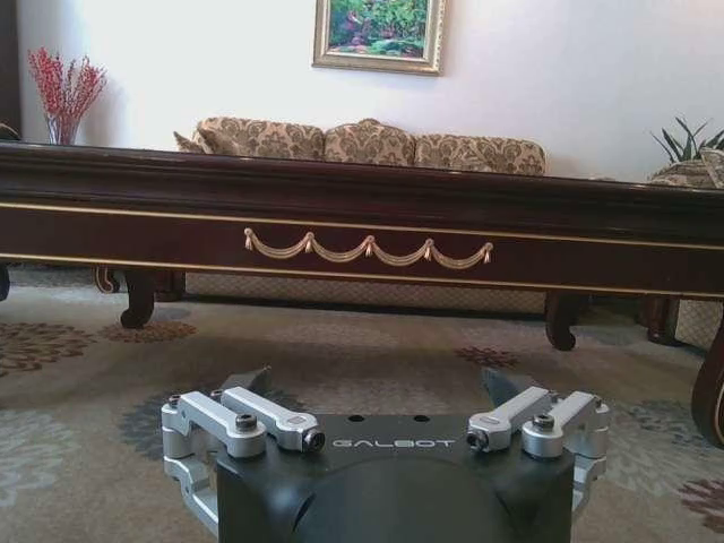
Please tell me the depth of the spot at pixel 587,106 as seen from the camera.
approximately 2.8 meters

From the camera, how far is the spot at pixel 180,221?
approximately 0.8 meters

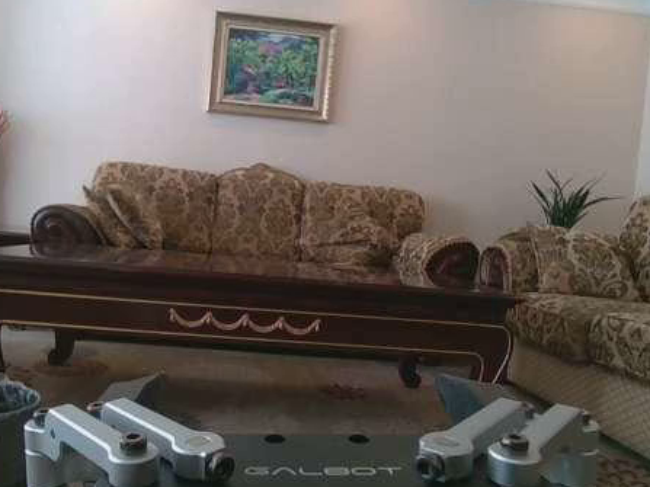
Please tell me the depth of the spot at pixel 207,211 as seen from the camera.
approximately 3.4 meters

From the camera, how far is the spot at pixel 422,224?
approximately 3.6 meters

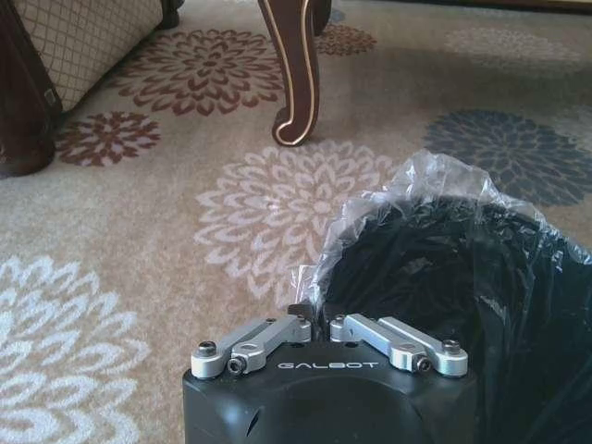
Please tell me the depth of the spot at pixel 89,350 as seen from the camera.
approximately 0.5 meters

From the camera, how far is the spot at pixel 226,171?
approximately 0.7 meters

